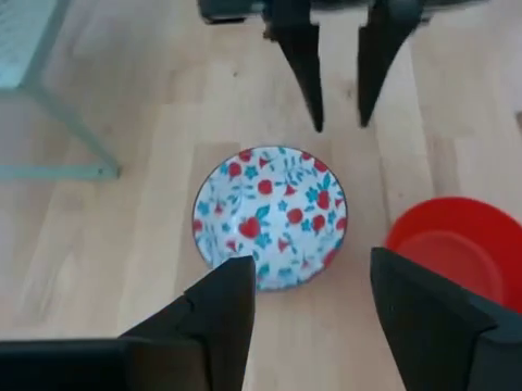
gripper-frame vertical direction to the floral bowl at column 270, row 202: down
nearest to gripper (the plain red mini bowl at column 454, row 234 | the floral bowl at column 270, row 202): the floral bowl
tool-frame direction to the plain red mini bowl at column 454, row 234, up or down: down
